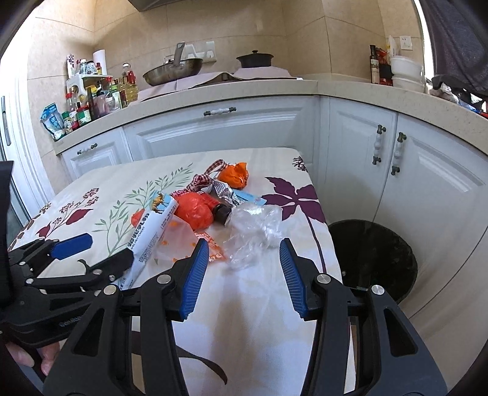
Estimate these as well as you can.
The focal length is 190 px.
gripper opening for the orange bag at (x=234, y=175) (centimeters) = 5
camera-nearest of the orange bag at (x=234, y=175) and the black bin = orange bag
